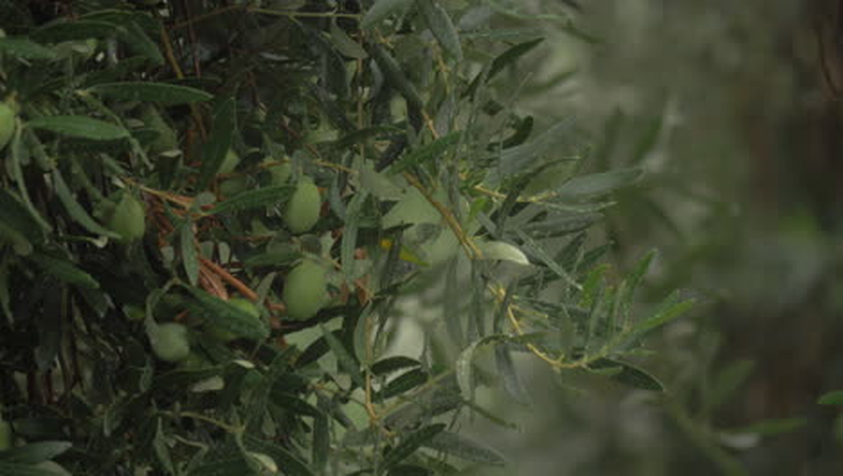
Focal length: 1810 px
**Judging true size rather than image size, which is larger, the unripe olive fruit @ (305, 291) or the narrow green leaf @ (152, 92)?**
the narrow green leaf

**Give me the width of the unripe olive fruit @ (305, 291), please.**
~0.016 meters

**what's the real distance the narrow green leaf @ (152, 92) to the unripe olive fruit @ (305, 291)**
~0.102 meters

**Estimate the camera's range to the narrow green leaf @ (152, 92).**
~0.682 meters

